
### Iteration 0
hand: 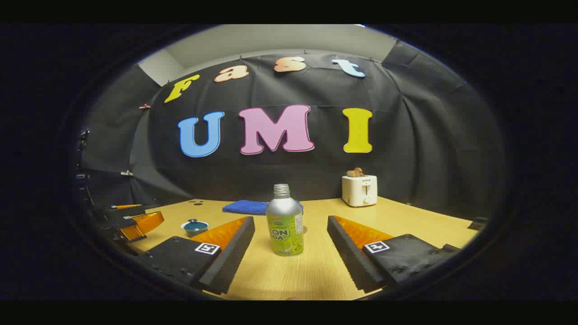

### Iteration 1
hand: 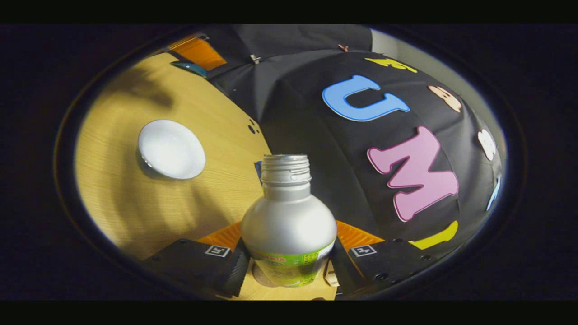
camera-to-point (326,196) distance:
53.5 cm
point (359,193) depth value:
47.1 cm
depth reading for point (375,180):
44.6 cm
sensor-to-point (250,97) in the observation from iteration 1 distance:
70.4 cm
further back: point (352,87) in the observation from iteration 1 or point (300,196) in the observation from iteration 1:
Point (352,87) in the observation from iteration 1
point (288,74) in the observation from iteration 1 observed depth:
64.5 cm
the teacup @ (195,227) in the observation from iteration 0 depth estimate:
31.5 cm
